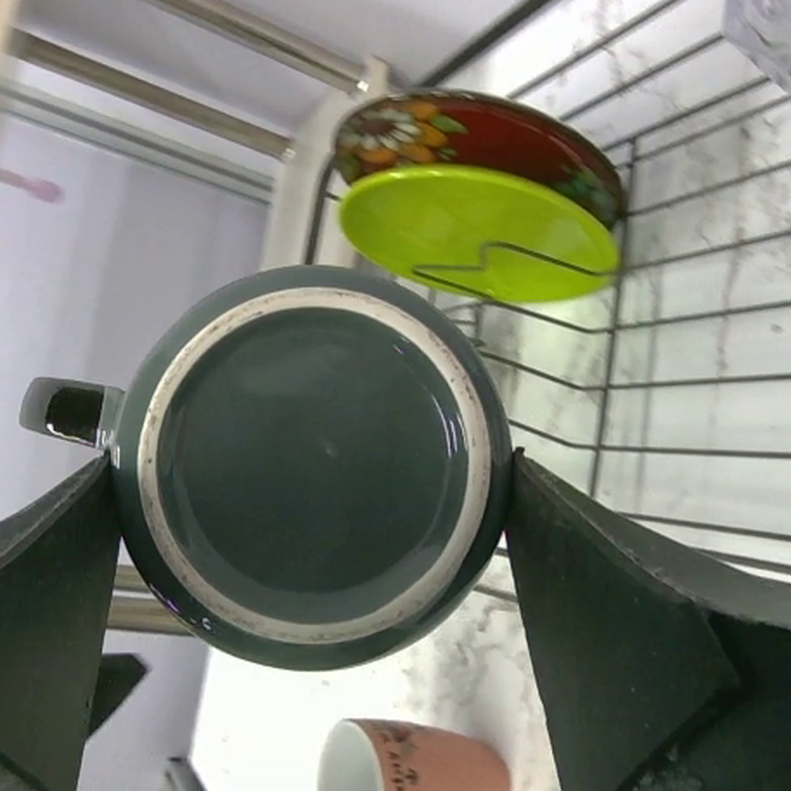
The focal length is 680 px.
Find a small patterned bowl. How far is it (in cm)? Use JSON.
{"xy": [428, 125], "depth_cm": 34.5}
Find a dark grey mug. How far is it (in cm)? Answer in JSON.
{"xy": [308, 445], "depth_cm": 13.4}
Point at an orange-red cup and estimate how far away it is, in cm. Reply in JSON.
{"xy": [371, 755], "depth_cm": 32.4}
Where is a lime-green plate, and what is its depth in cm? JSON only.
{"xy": [440, 227], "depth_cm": 34.8}
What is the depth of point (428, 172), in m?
0.306
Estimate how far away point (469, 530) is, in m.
0.131
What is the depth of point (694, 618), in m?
0.072
